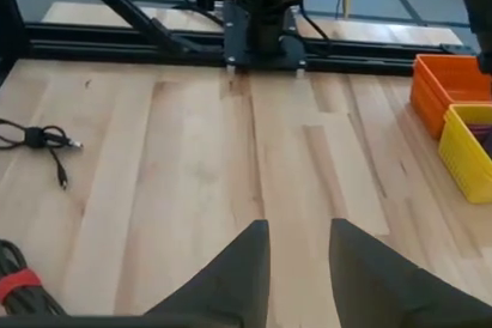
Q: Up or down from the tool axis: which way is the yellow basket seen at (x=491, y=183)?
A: down
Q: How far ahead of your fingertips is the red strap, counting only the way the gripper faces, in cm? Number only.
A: 16.6
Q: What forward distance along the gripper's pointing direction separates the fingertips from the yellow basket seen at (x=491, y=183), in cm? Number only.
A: 29.1
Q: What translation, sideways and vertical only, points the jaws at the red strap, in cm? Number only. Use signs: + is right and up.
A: (-20.8, -13.9)
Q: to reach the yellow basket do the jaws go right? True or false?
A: true
